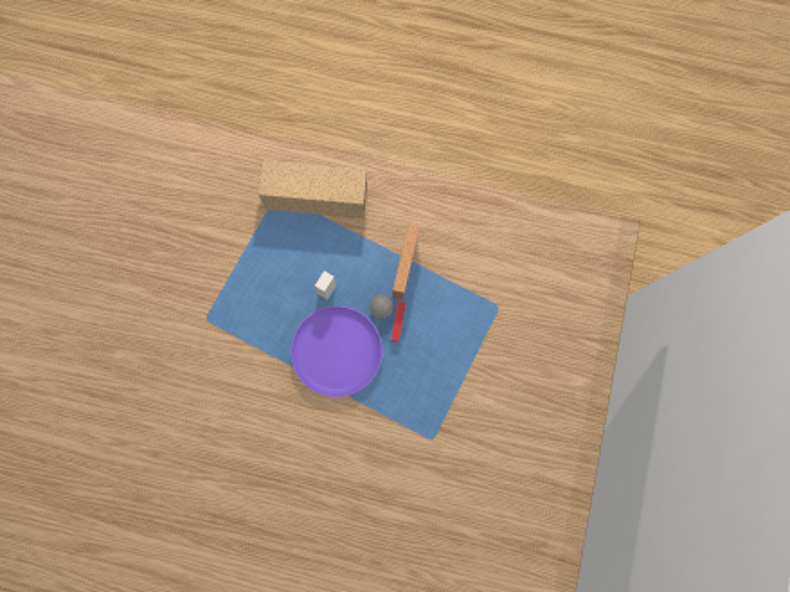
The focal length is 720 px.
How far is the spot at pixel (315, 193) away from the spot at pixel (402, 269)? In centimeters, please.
approx. 18 cm
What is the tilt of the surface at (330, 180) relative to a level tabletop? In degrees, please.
approx. 0 deg
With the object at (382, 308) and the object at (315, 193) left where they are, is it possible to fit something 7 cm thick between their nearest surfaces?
yes
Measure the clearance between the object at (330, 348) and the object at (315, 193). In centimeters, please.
approx. 15 cm
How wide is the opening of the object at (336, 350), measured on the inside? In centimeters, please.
approx. 14 cm
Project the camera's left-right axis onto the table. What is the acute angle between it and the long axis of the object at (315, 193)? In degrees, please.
approx. 5 deg
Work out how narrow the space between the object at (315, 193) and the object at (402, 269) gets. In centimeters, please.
approx. 7 cm
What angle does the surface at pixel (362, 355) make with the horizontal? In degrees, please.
approx. 0 deg
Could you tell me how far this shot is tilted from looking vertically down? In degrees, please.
approx. 11 deg
